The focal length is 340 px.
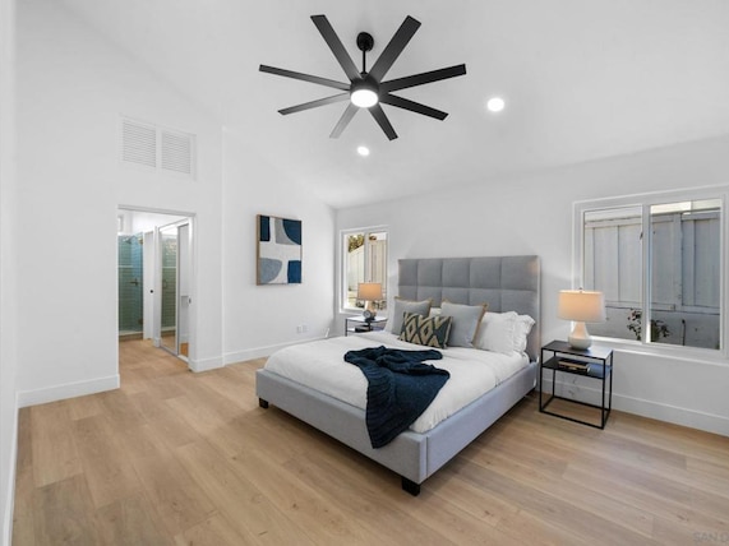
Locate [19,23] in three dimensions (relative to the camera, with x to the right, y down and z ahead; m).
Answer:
(-3.21, -2.33, 3.38)

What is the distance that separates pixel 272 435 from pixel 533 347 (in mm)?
2750

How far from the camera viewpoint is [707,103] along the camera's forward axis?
2.48 m

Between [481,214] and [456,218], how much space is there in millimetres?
364

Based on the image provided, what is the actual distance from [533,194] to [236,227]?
3837mm

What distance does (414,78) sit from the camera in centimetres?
225

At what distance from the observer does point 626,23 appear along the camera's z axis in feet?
7.00

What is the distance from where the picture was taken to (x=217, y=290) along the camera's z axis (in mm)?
4686

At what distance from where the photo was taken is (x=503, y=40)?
2.50 metres

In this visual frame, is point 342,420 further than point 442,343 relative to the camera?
No

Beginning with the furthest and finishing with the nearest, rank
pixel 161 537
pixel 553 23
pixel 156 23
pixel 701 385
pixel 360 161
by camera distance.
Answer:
pixel 360 161, pixel 156 23, pixel 701 385, pixel 553 23, pixel 161 537

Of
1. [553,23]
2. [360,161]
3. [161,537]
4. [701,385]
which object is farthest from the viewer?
[360,161]

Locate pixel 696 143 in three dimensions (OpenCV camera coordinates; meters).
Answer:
(2.84, -1.11, 2.81)

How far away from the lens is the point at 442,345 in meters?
3.43

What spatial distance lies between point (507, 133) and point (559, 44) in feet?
3.23

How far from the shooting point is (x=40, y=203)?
3.48 metres

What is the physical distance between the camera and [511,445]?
2.62m

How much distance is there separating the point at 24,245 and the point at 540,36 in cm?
478

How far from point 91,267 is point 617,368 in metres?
5.42

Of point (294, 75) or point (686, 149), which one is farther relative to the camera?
point (686, 149)

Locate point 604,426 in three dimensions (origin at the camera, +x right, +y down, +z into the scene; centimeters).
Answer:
(208, 133, 288)

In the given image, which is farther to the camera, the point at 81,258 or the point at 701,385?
the point at 81,258

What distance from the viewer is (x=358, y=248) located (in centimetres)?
606
